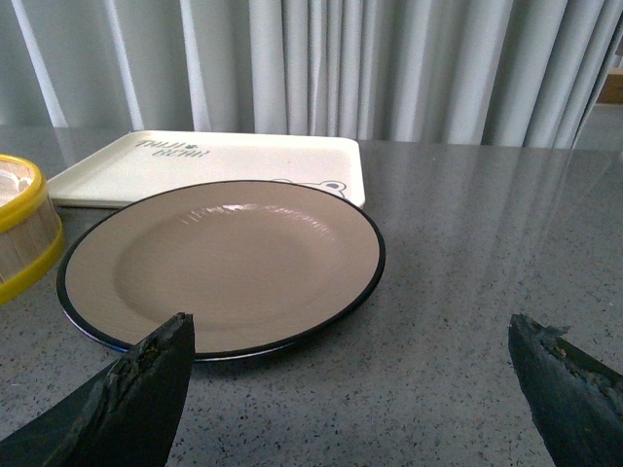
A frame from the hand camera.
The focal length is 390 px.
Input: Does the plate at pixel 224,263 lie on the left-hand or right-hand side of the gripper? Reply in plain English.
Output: Left.
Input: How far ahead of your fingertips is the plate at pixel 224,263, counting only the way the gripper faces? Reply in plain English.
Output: Roughly 189mm.
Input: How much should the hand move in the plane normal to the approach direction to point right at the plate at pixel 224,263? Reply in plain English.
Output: Move 80mm left and 107mm down.
